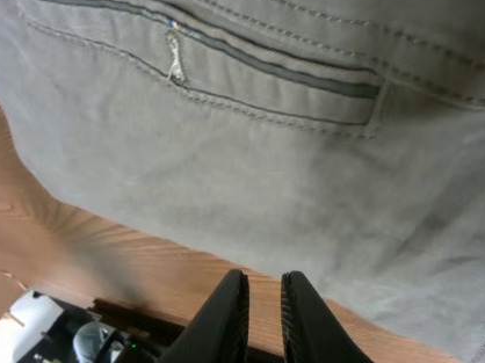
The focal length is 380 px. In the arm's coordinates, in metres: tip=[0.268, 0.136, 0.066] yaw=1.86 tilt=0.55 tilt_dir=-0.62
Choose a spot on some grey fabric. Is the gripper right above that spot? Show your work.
Grey fabric: at (446, 207)
Going straight down, the gripper lands at: (330, 159)
Gap right in the image: about 0.039 m
Gap up in the image: about -0.004 m
Image right, in the arm's axes = (cos(yaw), sin(yaw)) = (cos(1.86), sin(1.86)) = (-0.285, 0.958)
Image up, in the arm's axes = (-sin(yaw), cos(yaw)) = (-0.958, -0.285)
Move = gap right * image right + gap up * image up = 0.039 * (-0.285, 0.958) + (-0.004) * (-0.958, -0.285) = (-0.007, 0.039) m
New position = tip + move = (0.268, 0.136) + (-0.007, 0.039) = (0.261, 0.175) m
Distance to move = sqrt((-0.007)^2 + 0.039^2) = 0.040 m
Lined up (within 0.02 m)? 0.040 >= 0.02, so no
